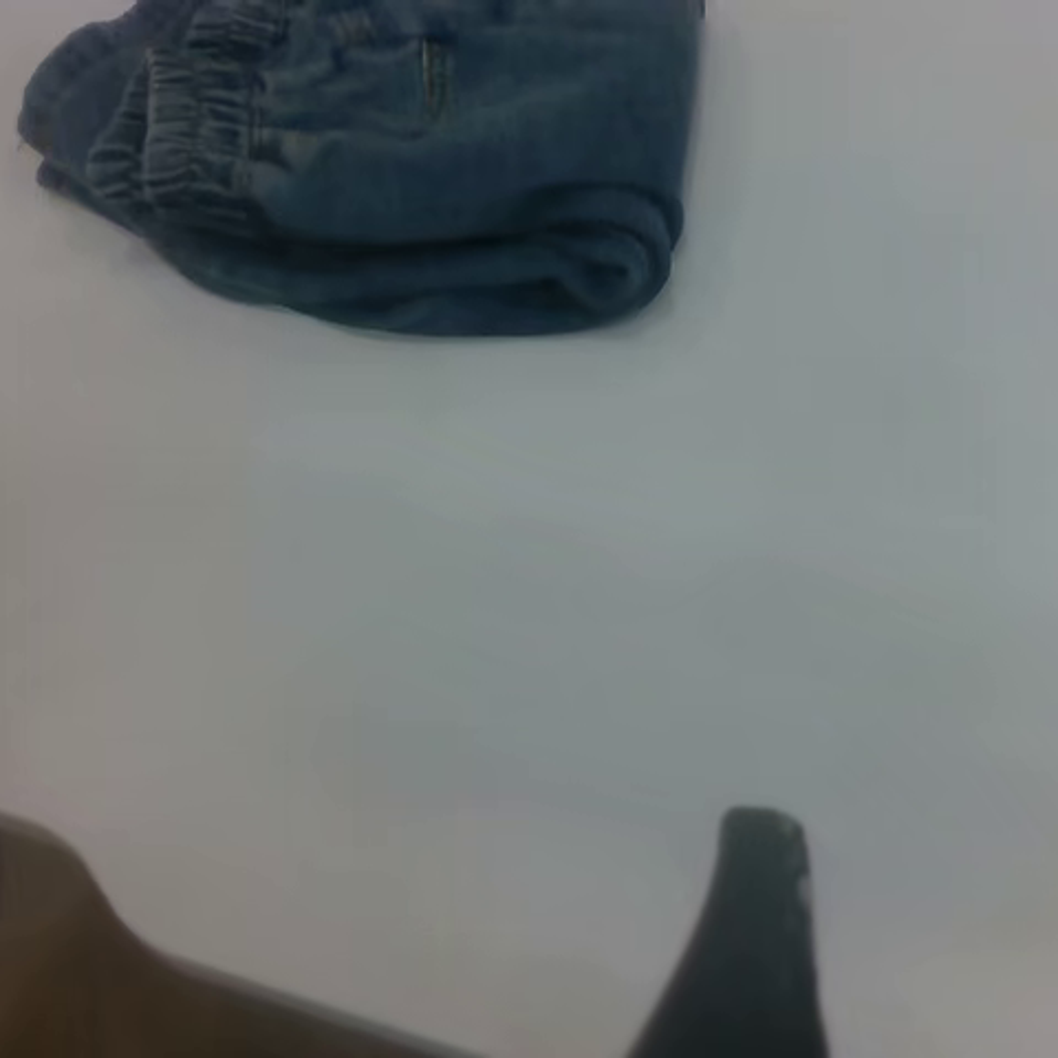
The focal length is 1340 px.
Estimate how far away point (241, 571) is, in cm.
48.0
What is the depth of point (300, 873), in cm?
42.0
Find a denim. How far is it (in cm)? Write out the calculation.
Location: (413, 166)
Edge pixels: (40, 167), (682, 167)
Apparent size = 682 − 40 = 642 px
Real size ≈ 27.8 cm
Depth = focal length × real size ÷ apparent size = 1340 × 27.8 ÷ 642 = 58.0 cm
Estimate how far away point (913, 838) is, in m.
0.42
